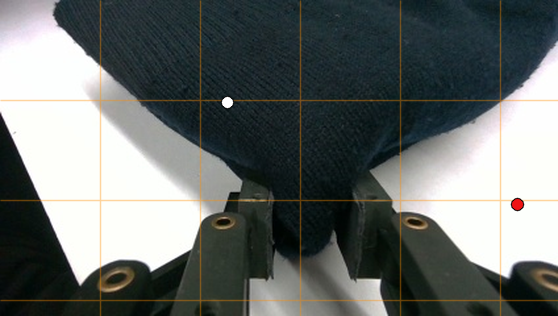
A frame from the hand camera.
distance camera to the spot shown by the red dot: 0.122 meters
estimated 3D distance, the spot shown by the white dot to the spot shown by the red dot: 0.129 meters
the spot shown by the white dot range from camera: 0.085 meters
